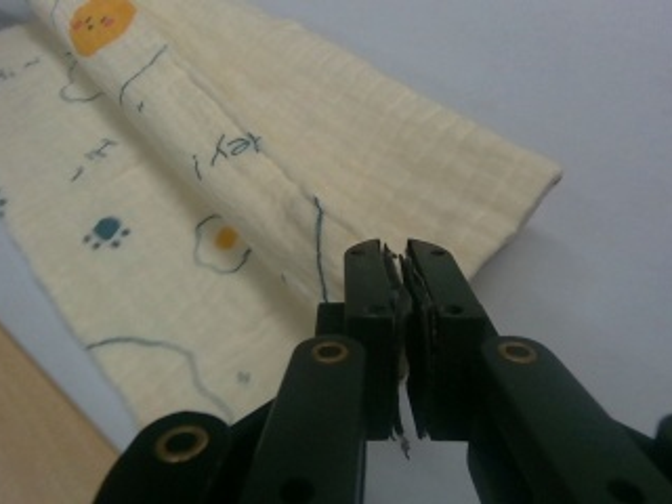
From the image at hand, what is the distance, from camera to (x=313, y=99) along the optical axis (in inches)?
7.84

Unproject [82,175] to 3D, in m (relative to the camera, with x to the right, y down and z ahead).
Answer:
(-0.110, -0.033, 0.202)

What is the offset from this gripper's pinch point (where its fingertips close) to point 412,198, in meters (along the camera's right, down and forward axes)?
(0.014, -0.025, 0.047)

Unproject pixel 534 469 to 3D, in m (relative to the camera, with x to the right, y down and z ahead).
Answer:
(0.023, 0.025, 0.052)

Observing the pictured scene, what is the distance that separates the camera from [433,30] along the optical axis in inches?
8.81

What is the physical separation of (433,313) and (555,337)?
0.09 m

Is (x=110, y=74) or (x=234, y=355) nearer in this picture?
(x=234, y=355)

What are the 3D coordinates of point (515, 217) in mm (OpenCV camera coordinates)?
(57, -11, 143)

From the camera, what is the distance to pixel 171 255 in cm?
17.6

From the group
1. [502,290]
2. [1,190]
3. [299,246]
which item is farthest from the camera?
[1,190]

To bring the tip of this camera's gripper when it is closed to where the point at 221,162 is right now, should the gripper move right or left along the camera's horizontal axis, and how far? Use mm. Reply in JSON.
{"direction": "left", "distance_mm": 50}

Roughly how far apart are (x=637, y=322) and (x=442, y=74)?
0.13 meters

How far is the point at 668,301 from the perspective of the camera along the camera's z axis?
0.480 feet

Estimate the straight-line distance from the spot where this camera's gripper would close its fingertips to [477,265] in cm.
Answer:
4.7

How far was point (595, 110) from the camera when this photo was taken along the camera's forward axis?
0.19 m

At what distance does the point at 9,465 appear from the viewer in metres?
0.15

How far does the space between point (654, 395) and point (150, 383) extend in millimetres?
160

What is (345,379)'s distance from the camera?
66 millimetres

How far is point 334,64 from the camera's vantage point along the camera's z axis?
0.21 metres

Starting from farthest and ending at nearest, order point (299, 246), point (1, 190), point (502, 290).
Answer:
point (1, 190), point (502, 290), point (299, 246)

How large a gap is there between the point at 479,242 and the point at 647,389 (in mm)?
68

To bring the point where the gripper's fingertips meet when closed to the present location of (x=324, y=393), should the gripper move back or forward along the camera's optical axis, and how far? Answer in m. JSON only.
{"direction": "back", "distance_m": 0.050}

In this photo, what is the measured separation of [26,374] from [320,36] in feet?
0.62

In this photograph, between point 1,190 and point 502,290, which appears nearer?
point 502,290

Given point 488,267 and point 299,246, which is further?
point 488,267

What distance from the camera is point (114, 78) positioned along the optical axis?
0.19 m

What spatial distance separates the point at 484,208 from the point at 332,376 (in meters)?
0.10
